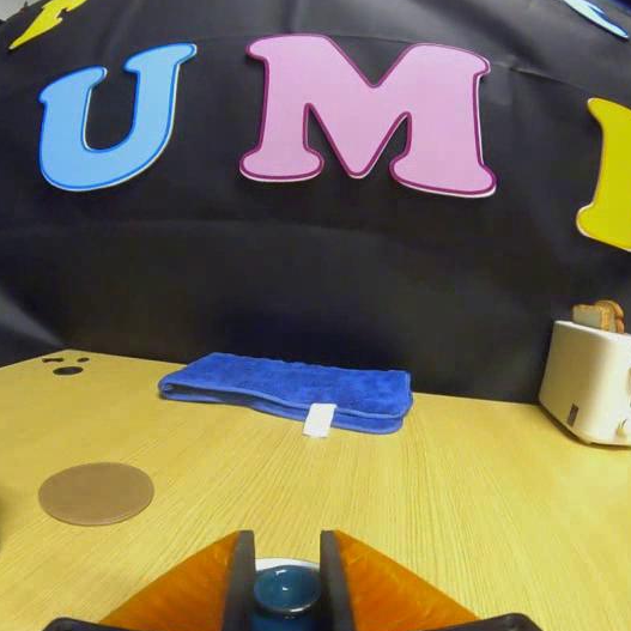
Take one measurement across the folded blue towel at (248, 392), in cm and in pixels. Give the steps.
Physical size ≈ 35.8 cm
Endpoints: (158, 384), (409, 409)
Size in pixels = √((409 − 158)² + (409 − 384)²) = 252 px
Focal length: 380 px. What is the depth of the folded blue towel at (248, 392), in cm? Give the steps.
Depth = focal length × physical size / size in pixels = 380 × 35.8 / 252 = 54.0 cm
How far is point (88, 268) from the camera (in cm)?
62.0
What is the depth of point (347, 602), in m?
0.089
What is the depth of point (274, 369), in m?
0.633
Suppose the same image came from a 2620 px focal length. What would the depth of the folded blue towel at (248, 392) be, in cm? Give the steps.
Depth = focal length × physical size / size in pixels = 2620 × 35.8 / 252 = 372.2 cm
